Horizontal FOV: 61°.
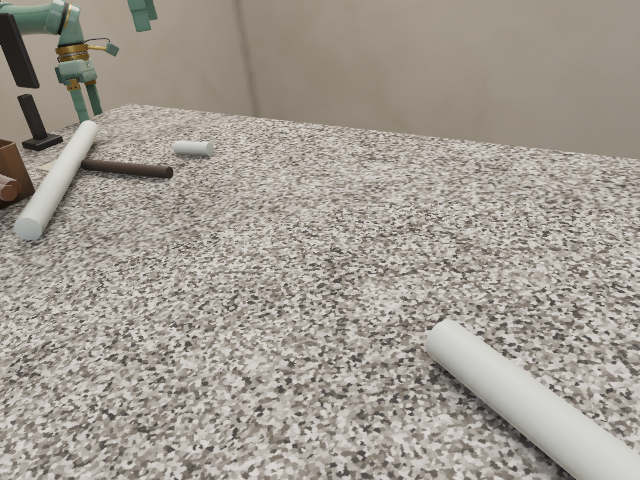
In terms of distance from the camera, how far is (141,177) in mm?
902

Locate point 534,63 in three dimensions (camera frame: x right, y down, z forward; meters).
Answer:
(0.941, -0.775, 2.382)

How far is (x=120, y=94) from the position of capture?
2672mm

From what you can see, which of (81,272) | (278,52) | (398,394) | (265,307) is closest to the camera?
(398,394)

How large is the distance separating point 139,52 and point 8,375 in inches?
99.25

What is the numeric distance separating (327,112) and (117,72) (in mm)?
1156

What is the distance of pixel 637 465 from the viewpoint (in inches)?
12.45

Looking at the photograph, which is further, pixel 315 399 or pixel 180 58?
pixel 180 58

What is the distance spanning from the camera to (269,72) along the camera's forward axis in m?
3.27

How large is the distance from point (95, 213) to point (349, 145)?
1.363 feet

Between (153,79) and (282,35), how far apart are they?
77.8 cm

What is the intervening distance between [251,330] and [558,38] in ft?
7.41

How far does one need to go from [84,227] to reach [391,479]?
22.72 inches

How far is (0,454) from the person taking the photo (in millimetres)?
426

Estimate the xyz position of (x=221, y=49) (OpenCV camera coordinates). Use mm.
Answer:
(-570, -1103, 3143)

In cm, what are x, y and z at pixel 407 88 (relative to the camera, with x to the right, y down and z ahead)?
(45.0, -77.9, 279.3)

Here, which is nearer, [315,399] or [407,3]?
[315,399]

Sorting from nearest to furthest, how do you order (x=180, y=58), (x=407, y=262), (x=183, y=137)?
(x=407, y=262)
(x=183, y=137)
(x=180, y=58)

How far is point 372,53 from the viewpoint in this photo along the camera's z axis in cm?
281.2

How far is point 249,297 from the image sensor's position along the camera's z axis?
56.9 cm

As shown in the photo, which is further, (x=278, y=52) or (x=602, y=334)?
(x=278, y=52)

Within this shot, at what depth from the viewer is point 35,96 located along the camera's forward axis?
92.17 inches

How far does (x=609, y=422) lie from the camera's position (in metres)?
0.39
